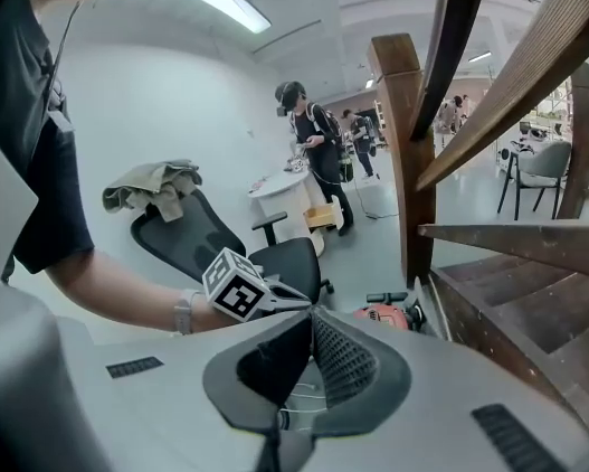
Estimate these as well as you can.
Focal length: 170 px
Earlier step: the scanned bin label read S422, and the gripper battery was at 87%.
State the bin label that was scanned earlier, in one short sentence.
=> The scanned bin label was S422.
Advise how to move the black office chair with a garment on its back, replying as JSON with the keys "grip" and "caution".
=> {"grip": "hold the backrest or an armrest and push gently", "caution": "keep the draped garment from slipping off"}
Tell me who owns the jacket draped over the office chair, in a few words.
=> Can't tell from the photo.
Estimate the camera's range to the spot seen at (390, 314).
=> 50 cm
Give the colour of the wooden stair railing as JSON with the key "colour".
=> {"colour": "brown"}
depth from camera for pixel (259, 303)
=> 25 cm
